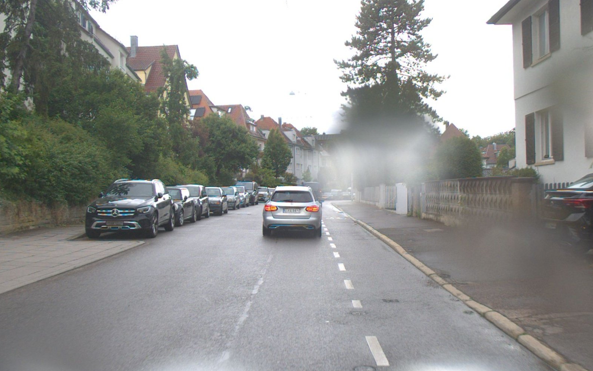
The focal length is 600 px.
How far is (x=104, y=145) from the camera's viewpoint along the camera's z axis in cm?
2595

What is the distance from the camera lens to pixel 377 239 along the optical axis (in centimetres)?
1711

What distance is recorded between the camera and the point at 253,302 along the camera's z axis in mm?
8043

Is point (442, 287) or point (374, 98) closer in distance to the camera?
point (442, 287)

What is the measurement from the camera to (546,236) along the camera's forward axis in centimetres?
1086

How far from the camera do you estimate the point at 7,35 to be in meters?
27.8

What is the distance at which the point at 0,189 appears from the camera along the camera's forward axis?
54.5ft

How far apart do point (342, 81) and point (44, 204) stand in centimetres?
2989

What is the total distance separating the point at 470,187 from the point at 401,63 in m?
29.1

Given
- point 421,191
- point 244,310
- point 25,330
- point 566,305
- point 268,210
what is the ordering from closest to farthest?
1. point 25,330
2. point 566,305
3. point 244,310
4. point 268,210
5. point 421,191

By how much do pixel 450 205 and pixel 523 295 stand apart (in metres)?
12.0

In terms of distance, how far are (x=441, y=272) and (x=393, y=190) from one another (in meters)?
27.7

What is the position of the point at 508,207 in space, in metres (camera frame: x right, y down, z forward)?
(4.93, 0.50, 13.84)

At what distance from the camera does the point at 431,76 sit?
1751 inches

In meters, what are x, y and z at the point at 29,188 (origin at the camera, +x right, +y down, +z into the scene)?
(-8.07, 0.08, 18.56)

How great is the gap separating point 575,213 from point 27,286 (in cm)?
876

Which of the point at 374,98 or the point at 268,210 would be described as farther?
the point at 374,98

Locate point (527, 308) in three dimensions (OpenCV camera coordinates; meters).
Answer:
(2.70, 1.37, 6.94)

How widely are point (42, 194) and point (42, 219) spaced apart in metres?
0.82

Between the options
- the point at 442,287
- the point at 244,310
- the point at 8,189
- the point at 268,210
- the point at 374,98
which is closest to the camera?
the point at 244,310

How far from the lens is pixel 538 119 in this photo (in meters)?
19.4

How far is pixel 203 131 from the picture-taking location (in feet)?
212

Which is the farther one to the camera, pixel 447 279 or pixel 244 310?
pixel 447 279
